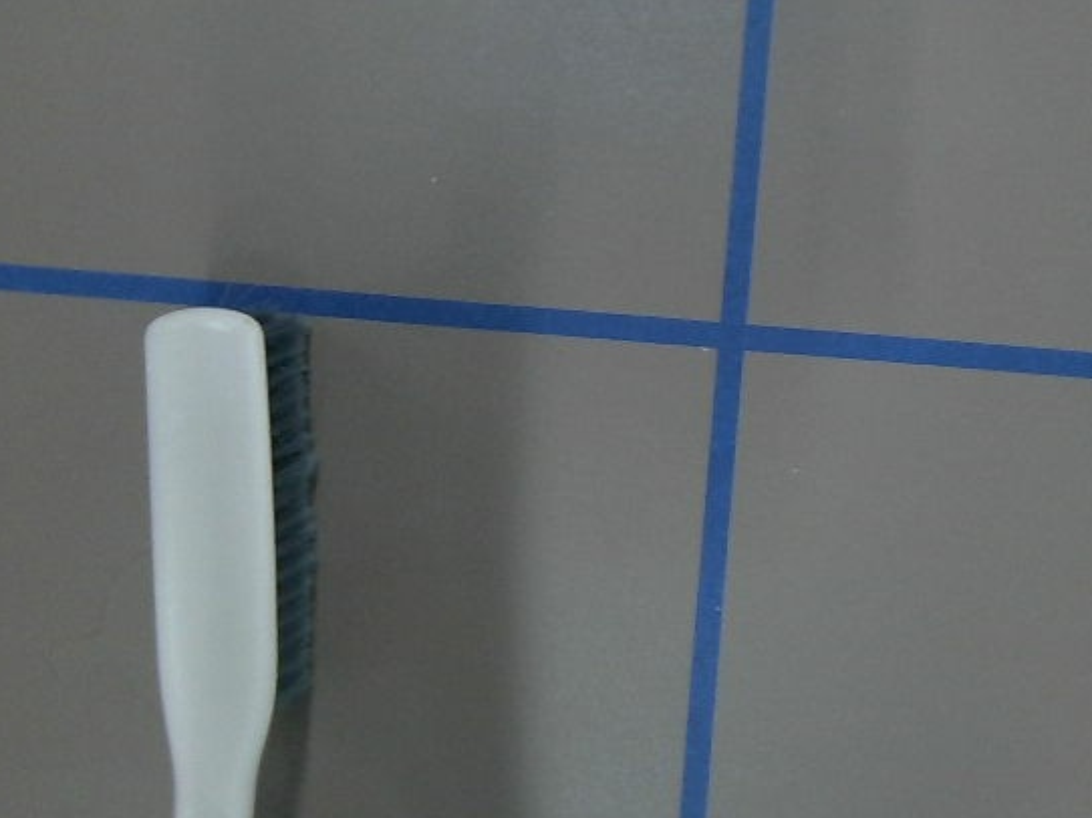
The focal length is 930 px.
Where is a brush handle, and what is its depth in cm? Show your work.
Pixel: (208, 379)
Edges: (156, 597), (275, 593)
Span in pixels = √((275 - 156)² + (597 - 593)²) = 119 px
Actual span ≈ 3.7 cm
Distance = focal length × actual span / span in pixels = 930 × 3.7 / 119 = 28.9 cm
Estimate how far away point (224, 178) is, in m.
0.347
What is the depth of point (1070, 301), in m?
0.350
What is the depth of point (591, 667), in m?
0.352
